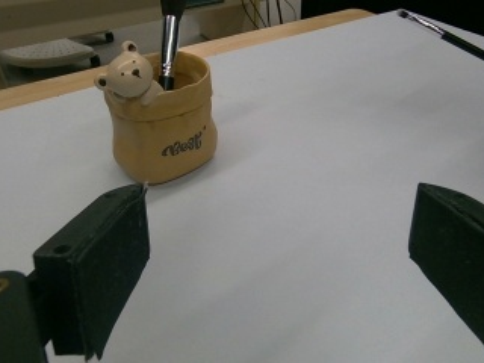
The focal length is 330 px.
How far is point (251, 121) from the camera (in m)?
0.33
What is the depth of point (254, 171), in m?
0.28
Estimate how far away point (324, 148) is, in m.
0.30
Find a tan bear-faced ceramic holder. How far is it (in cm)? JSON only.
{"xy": [165, 135], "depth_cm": 23.4}
